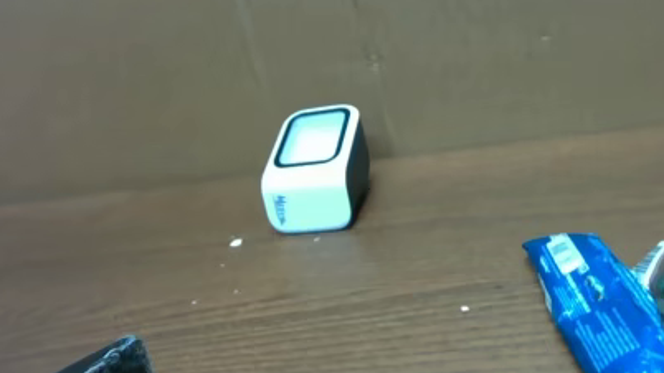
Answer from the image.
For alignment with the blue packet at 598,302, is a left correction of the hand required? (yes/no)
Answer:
no
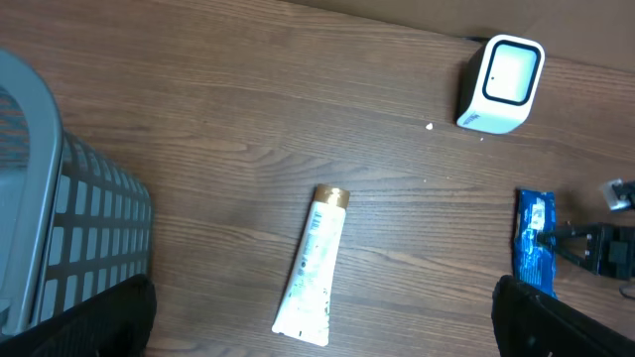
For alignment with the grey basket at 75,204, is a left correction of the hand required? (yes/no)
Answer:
yes
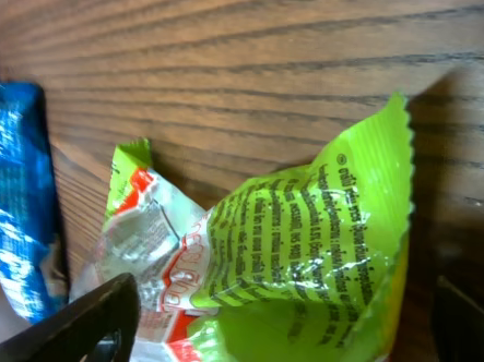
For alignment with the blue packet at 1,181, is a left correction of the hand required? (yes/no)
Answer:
yes
